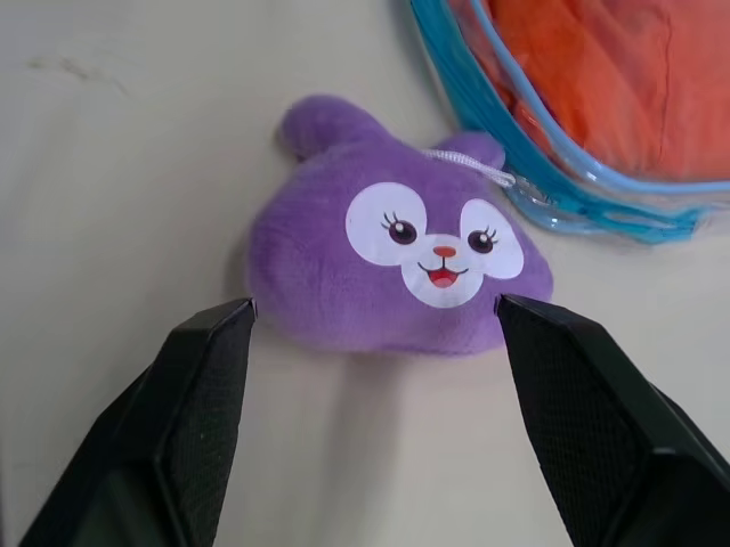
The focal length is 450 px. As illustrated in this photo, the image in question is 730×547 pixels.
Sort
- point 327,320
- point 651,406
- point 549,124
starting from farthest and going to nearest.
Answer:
point 549,124 → point 327,320 → point 651,406

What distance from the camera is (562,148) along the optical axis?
0.166 m

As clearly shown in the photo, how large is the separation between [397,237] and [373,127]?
1.70 inches

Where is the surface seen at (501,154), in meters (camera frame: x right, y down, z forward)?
(0.056, -0.047, 0.176)

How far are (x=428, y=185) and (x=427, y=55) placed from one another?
4.52 inches

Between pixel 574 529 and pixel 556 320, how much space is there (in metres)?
0.034

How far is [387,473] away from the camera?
147mm

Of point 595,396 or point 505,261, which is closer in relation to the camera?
point 595,396

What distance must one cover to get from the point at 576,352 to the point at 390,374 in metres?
0.095

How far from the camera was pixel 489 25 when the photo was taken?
0.186 metres

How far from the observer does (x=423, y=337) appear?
129 mm

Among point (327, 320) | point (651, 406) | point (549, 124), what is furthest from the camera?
point (549, 124)

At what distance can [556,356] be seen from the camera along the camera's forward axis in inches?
2.99

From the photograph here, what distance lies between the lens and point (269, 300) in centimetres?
11.9

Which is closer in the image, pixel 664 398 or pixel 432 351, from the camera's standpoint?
pixel 664 398

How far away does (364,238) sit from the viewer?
0.128 meters

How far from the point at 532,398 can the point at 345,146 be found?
0.092 metres

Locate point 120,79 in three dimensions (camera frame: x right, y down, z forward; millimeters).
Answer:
(-101, -83, 189)

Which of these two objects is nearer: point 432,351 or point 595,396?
point 595,396

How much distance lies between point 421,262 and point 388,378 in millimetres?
50

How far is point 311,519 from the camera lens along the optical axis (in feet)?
0.452

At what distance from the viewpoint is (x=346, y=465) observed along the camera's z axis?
5.75 inches

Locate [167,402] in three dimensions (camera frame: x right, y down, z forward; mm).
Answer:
(-26, 18, 61)
